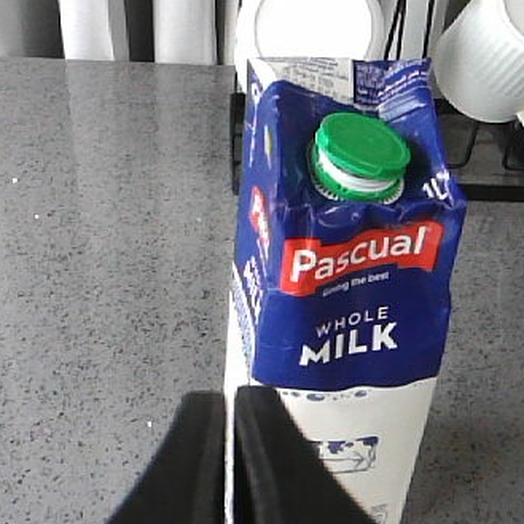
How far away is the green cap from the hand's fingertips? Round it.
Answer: roughly 0.14 m
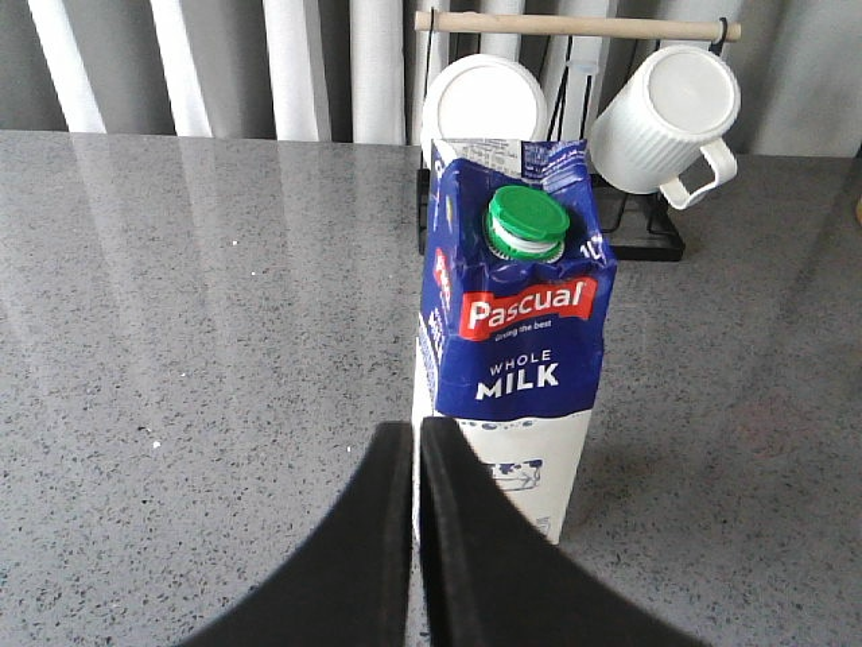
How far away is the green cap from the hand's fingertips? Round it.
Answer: roughly 0.14 m
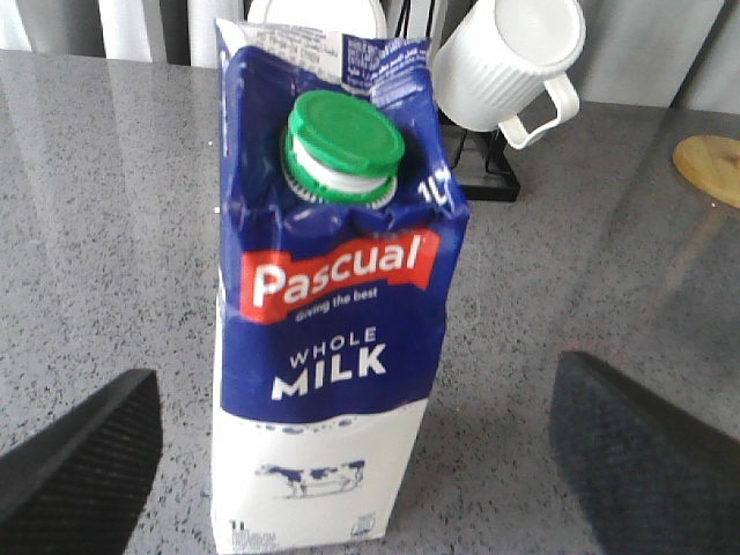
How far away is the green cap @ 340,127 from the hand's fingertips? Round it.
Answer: roughly 0.07 m
